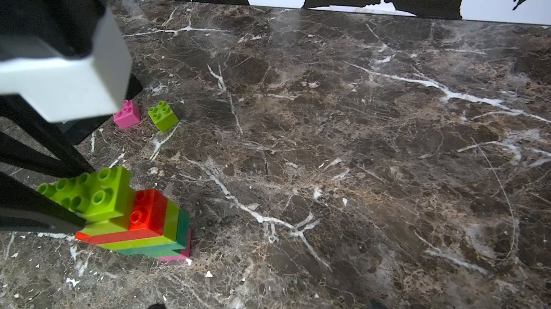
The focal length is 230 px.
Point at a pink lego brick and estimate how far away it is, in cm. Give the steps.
Pixel: (126, 118)
Edge pixels: (118, 125), (137, 106)
Span in the image = sqrt((137 - 118)^2 + (125 - 106)^2) = 27 px
Actual span: about 4.0 cm
Distance from the camera = focal length * actual span / span in the image = 230 * 4.0 / 27 = 34.1 cm
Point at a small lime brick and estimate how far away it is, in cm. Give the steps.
Pixel: (165, 119)
Edge pixels: (156, 106), (170, 127)
Span in the image = sqrt((170 - 156)^2 + (127 - 106)^2) = 25 px
Actual span: about 3.7 cm
Distance from the camera = focal length * actual span / span in the image = 230 * 3.7 / 25 = 34.0 cm
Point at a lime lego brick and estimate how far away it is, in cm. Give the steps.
Pixel: (96, 195)
Edge pixels: (83, 173), (90, 221)
Span in the image = sqrt((90 - 83)^2 + (221 - 173)^2) = 49 px
Actual span: about 3.2 cm
Distance from the camera = focal length * actual span / span in the image = 230 * 3.2 / 49 = 15.0 cm
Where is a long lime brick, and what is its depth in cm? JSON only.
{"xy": [169, 239], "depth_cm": 19.5}
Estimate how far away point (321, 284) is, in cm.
22.1
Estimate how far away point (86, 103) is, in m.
0.079
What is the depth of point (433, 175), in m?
0.249
